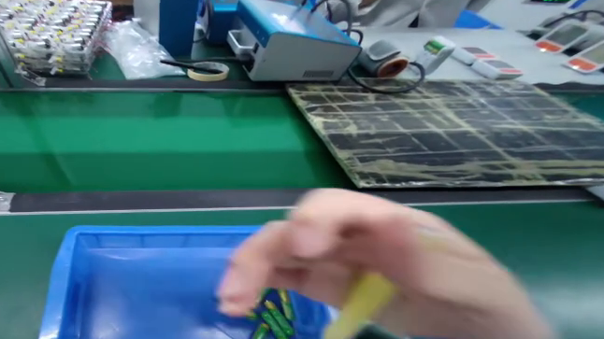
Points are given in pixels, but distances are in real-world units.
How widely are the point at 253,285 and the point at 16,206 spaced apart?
373 mm

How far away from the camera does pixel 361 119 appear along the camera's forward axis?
2.015 ft

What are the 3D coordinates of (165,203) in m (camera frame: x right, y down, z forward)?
(-0.169, 0.058, 0.362)

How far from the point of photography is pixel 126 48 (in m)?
0.553

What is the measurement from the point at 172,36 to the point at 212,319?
2.210 ft

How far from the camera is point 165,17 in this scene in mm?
559

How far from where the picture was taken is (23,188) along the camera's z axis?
59.0cm

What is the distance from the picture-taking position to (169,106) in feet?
2.432

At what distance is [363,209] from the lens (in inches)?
4.89

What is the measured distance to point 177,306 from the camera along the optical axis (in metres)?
0.268

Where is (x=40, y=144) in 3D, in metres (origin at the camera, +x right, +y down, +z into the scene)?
(-0.600, -0.096, 0.547)

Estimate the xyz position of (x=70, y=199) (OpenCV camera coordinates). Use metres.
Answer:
(-0.290, 0.049, 0.309)

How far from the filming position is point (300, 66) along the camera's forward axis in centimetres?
63.8

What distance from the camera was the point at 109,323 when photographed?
232 mm
